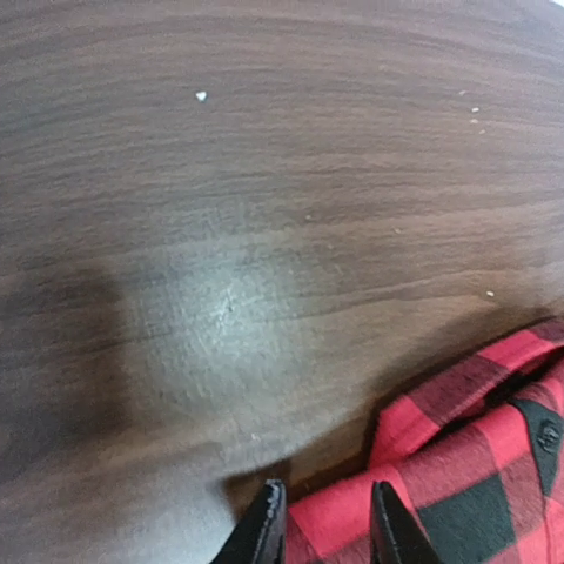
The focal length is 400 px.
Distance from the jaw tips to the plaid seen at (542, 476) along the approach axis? 1.4 in
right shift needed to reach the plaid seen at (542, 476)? yes
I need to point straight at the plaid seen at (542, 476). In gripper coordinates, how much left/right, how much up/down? right 3.7 in, then down 1.7 in
